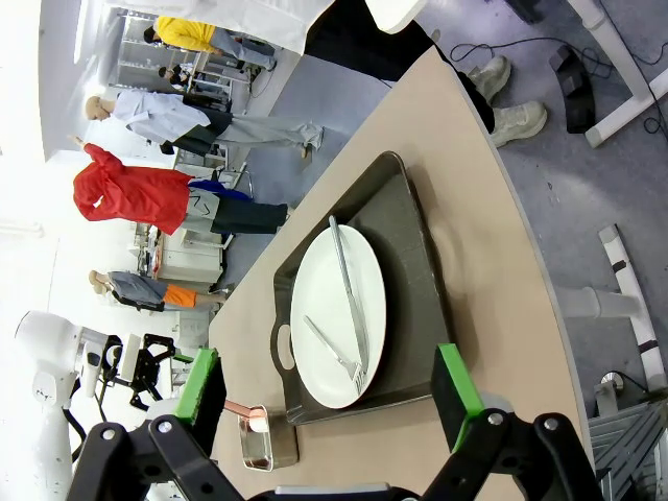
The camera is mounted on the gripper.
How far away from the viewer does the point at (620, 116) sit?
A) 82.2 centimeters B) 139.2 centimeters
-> A
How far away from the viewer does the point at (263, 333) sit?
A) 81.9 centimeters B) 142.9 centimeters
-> A
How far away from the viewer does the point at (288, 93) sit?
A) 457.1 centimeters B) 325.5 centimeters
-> B
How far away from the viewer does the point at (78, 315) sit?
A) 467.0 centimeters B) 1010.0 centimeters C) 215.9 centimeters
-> A
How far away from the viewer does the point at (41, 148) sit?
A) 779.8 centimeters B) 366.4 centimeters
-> B
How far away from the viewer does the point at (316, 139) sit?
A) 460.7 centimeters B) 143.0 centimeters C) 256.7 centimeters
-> C
